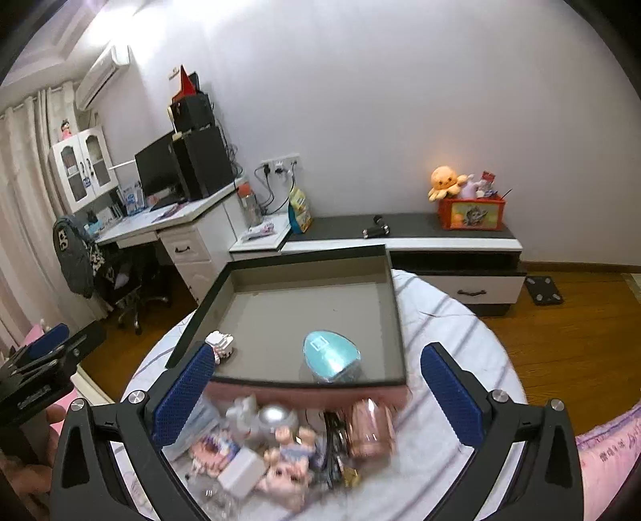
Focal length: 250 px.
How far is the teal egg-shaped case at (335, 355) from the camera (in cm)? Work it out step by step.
Actual span ≈ 6.1 cm
Endpoints: (304, 357), (361, 355)
Span in the image = √((361 − 304)² + (357 − 355)²) = 57 px
Distance from the camera = focal length × actual span ÷ span in the image = 250 × 6.1 ÷ 57 = 26.8 cm
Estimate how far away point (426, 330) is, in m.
0.29
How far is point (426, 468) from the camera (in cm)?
15.9
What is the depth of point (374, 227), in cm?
112.3
